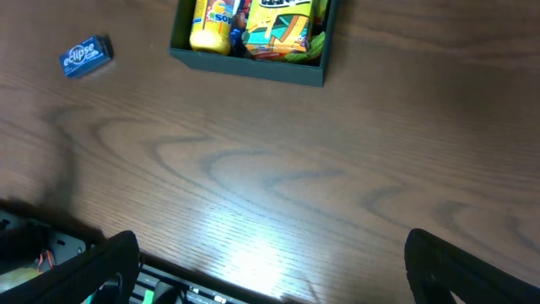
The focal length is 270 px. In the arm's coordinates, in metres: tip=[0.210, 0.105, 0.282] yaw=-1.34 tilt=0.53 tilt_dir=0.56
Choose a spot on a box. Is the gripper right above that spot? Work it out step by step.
Box: pixel (293, 73)
Going straight down, the gripper lands at: (307, 190)
Error right in the image ~ -0.015 m
Error up in the image ~ 0.150 m
Image right, in the arm's axes = (cos(yaw), sin(yaw)) = (cos(-1.34), sin(-1.34)) = (0.229, -0.973)
Image up, in the arm's axes = (-sin(yaw), cos(yaw)) = (0.973, 0.229)
Move = error right * image right + error up * image up = -0.015 * (0.229, -0.973) + 0.150 * (0.973, 0.229) = (0.143, 0.049) m
Target = tip + move = (0.210, 0.105) + (0.143, 0.049) = (0.353, 0.154) m
Distance to move = sqrt(0.143**2 + 0.049**2) = 0.151 m
Lined up (within 0.02 m)? 0.151 >= 0.02, so no
